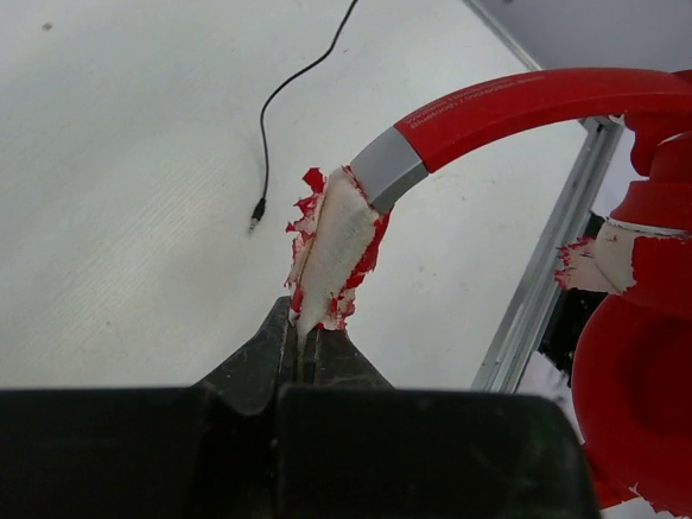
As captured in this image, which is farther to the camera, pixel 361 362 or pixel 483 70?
pixel 483 70

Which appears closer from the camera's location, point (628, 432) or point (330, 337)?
point (330, 337)

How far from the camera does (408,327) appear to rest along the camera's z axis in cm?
43.9

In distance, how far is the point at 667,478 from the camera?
0.14 meters

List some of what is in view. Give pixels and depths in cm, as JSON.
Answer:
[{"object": "jack plug", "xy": [255, 217], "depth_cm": 39.5}, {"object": "metal rail", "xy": [550, 255], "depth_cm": 53.6}, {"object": "red earcup", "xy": [651, 410], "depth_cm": 14.5}, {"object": "red headband", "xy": [526, 101], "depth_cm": 10.2}]

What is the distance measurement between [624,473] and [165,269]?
0.31 metres

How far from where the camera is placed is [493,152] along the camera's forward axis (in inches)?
21.23

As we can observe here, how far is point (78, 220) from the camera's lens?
0.34 metres

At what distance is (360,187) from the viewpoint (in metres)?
0.11

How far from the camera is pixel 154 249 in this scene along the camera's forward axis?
1.164 feet

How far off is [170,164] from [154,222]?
0.05m

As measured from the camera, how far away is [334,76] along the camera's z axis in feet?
1.53

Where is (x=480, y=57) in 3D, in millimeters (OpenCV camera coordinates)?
(162, -245, 568)

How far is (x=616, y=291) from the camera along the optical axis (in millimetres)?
138

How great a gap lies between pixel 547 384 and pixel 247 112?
1.332 ft

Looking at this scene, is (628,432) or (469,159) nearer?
(628,432)

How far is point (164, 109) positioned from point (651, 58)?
0.59 m

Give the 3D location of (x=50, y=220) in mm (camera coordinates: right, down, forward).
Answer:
(-214, -28, 327)
